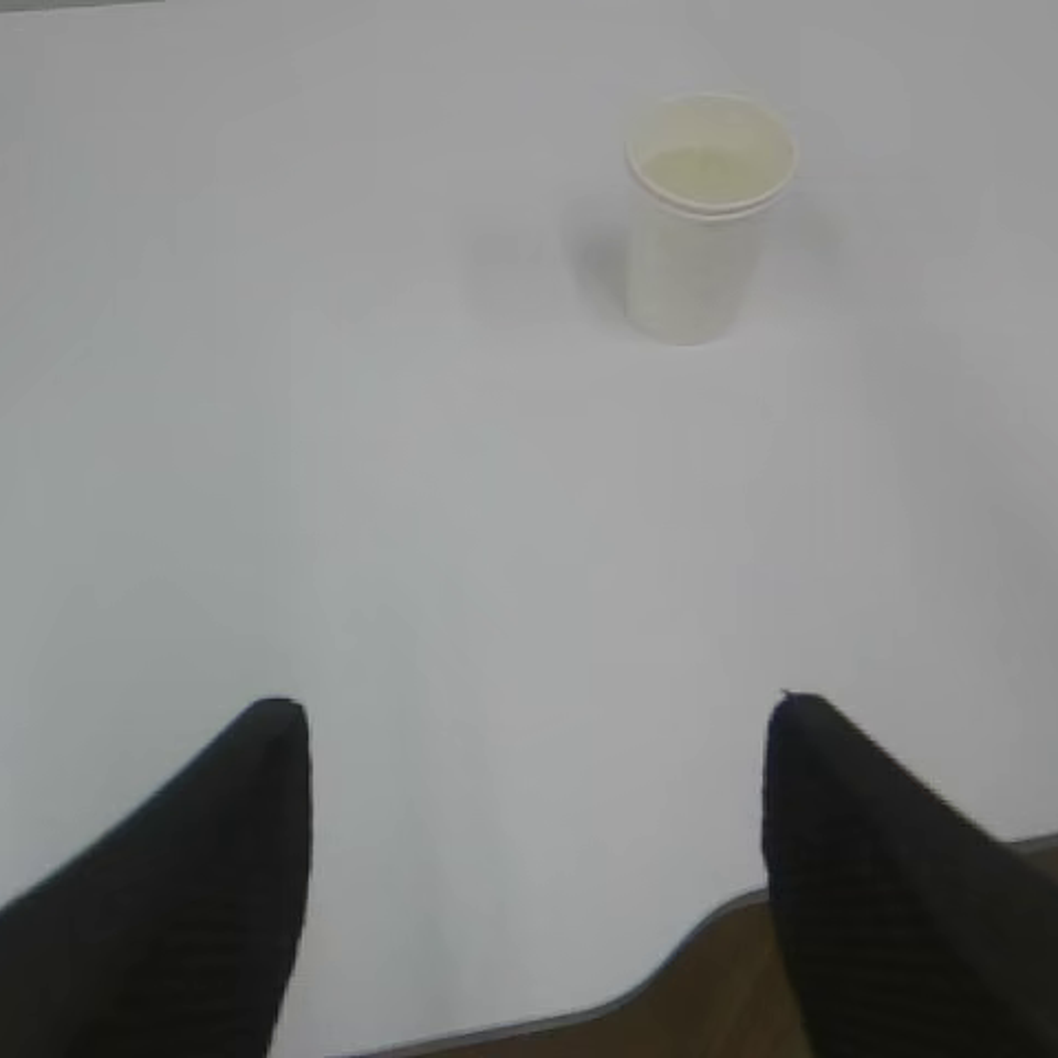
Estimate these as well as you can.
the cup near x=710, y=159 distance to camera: 46.2 centimetres
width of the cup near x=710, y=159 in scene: 5.6 centimetres
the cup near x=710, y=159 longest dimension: 10.2 centimetres
